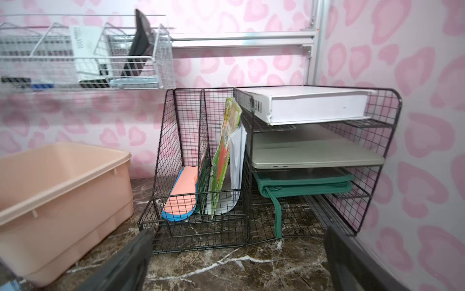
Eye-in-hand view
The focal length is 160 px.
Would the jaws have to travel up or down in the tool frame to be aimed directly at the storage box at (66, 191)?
down
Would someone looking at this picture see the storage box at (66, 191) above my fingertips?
yes
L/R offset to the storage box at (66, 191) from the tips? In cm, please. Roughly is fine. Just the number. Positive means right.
-25
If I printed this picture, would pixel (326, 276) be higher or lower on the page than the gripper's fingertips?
lower
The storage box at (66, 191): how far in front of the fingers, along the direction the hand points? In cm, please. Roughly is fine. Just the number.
13
